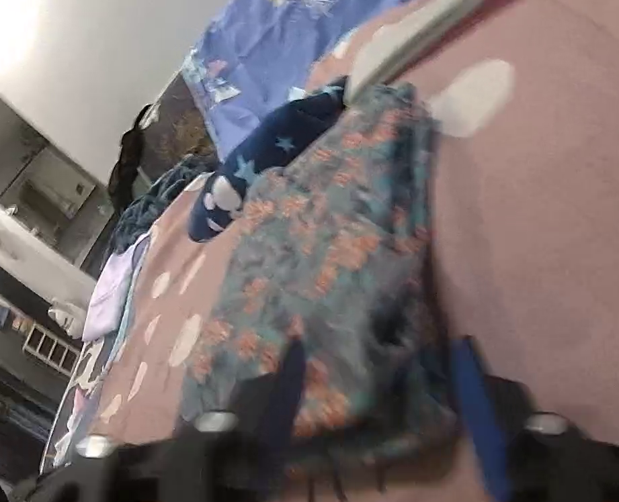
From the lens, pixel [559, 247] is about 131 mm away.
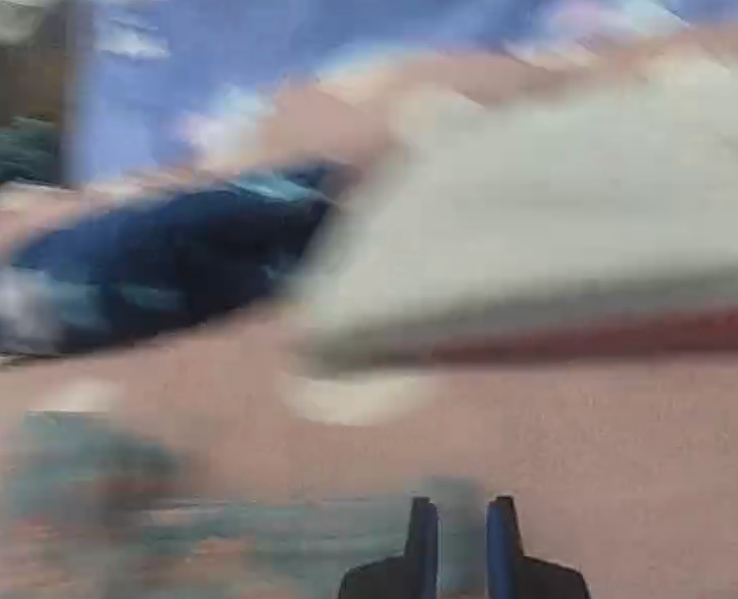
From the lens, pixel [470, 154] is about 311 mm away.
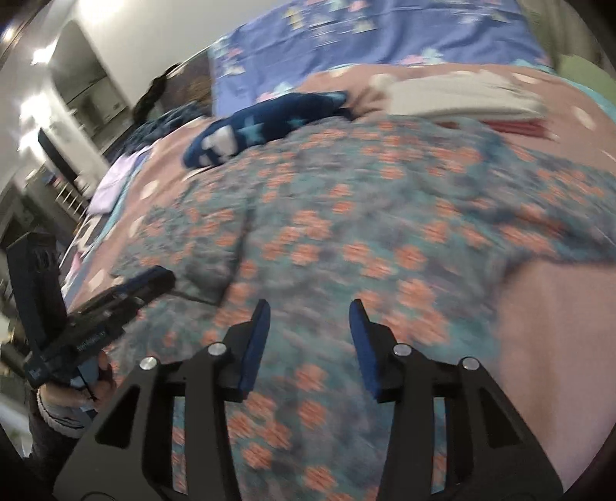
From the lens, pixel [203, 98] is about 929 mm away.
